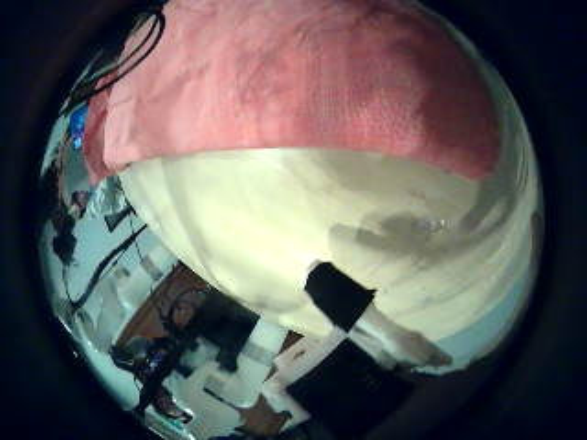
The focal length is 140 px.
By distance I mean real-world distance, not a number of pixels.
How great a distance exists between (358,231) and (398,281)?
5.8 centimetres

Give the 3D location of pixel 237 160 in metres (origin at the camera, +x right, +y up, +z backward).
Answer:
(-0.030, 0.033, -0.075)

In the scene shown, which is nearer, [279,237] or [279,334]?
[279,237]

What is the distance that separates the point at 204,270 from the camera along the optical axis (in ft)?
0.879

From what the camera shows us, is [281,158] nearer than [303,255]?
Yes

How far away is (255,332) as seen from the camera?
30.5 centimetres

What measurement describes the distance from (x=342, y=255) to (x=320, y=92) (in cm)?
8.8

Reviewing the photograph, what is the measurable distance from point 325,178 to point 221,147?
64mm

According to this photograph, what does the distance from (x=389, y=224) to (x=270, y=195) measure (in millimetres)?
67

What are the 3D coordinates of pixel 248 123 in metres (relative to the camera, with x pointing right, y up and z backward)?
(-0.020, 0.046, -0.060)

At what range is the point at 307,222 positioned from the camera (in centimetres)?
8.1

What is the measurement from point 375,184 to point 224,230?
0.124 metres

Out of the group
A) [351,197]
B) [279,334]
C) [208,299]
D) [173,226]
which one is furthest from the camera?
[208,299]

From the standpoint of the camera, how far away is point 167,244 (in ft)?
1.096

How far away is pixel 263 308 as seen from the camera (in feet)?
0.827

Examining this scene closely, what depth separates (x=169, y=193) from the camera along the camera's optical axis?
137 millimetres

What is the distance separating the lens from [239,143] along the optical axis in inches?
2.68

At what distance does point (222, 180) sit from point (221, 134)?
3.1cm

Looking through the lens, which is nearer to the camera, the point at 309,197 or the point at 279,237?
the point at 309,197

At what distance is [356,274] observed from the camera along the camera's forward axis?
90 mm

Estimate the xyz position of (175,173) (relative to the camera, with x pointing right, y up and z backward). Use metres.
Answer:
(-0.112, 0.043, -0.109)

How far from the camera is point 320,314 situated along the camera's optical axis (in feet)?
0.524

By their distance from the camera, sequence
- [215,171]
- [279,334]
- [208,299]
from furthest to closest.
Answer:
[208,299]
[279,334]
[215,171]
